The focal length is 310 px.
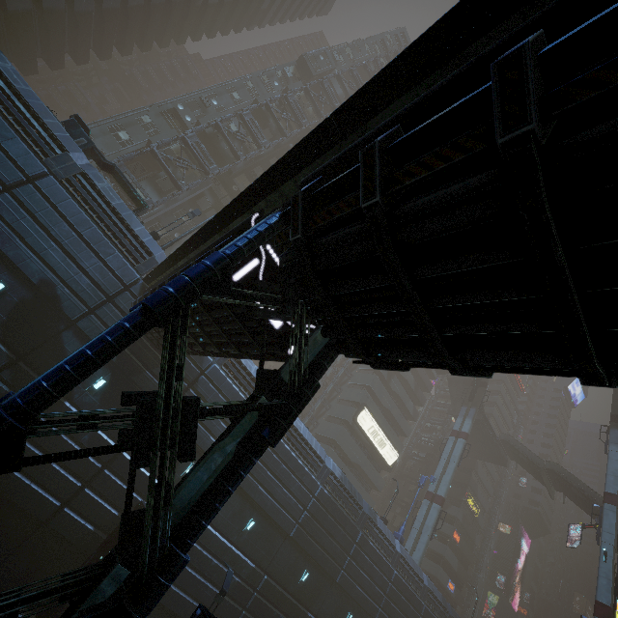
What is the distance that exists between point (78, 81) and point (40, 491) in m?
70.0

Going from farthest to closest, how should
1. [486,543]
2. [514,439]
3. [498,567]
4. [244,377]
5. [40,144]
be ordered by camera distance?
[498,567], [486,543], [514,439], [244,377], [40,144]

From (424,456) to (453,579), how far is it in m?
17.5

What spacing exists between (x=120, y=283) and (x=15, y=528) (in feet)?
36.0

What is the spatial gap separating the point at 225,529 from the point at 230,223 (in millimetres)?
17951

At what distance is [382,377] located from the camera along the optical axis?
4531cm

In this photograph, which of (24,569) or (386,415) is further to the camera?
(386,415)

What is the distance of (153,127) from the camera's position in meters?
31.1

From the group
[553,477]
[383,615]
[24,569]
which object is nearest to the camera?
[24,569]

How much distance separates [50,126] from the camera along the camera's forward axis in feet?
48.5

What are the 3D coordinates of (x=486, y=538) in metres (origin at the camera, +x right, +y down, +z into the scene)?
(32.78, 42.42, 57.16)

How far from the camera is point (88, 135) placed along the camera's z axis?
1839cm

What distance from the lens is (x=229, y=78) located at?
74000 millimetres

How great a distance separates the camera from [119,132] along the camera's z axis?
29031 mm

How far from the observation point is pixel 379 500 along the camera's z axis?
174 ft

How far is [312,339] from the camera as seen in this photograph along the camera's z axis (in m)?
6.64

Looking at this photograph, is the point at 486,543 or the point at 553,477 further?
the point at 486,543

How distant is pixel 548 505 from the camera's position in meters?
71.4

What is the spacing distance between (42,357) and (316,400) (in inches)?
1423

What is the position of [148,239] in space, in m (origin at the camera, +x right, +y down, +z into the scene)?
(-8.92, -3.83, 17.14)

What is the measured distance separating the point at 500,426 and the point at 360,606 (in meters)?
52.7

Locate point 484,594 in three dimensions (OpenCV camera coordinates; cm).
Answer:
(3472, 5653, 6122)

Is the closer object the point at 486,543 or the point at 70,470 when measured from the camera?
the point at 70,470
